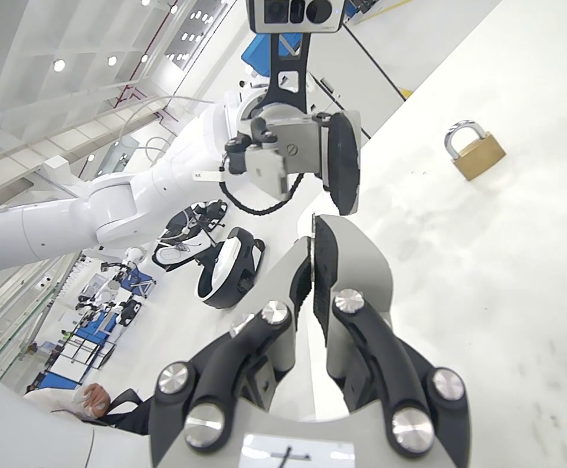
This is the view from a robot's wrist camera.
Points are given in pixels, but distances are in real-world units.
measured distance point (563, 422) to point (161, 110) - 6.70 m
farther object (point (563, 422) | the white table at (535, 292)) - The white table at (535, 292)
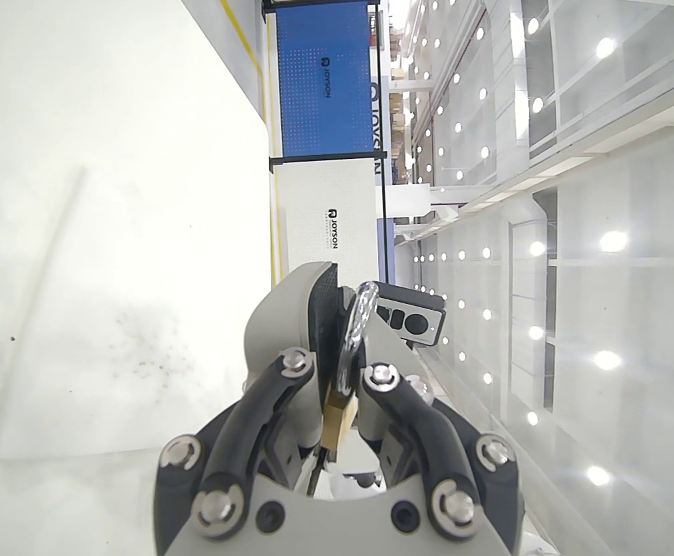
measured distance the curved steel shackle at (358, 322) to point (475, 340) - 6.94 m
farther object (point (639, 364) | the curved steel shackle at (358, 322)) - Point (639, 364)
